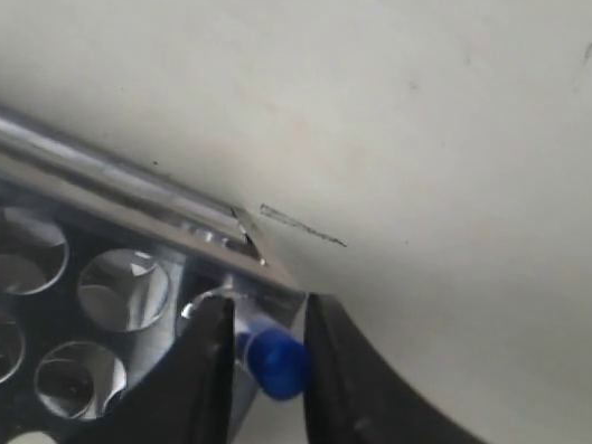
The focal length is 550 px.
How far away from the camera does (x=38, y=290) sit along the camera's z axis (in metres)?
0.13

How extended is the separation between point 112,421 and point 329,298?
0.06m

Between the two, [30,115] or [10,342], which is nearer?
[10,342]

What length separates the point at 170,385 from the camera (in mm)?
81

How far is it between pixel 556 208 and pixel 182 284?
192 mm

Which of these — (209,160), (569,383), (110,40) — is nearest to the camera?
(110,40)

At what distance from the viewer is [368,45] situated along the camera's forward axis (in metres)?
0.22

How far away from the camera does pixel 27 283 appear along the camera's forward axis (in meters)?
0.13

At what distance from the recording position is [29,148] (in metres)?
0.19

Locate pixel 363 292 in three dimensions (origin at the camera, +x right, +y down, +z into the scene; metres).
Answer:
(0.029, 0.031, 0.247)

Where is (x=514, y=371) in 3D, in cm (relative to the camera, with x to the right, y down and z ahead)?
(10.5, 7.2, 27.7)

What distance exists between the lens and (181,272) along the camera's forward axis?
5.43 inches

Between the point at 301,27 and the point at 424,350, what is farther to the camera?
the point at 424,350

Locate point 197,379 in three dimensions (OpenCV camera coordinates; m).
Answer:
(-0.015, 0.023, 0.083)

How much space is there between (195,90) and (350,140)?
0.07 m

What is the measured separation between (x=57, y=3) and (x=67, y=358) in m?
0.12

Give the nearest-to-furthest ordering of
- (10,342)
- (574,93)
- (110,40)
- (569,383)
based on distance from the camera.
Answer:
(10,342) → (110,40) → (574,93) → (569,383)

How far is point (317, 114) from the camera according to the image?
22.1 centimetres

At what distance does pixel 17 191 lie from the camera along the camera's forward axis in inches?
4.89

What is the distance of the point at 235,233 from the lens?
0.622 feet

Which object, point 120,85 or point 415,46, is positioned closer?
point 120,85

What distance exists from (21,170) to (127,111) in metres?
0.08

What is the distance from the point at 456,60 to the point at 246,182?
0.330ft
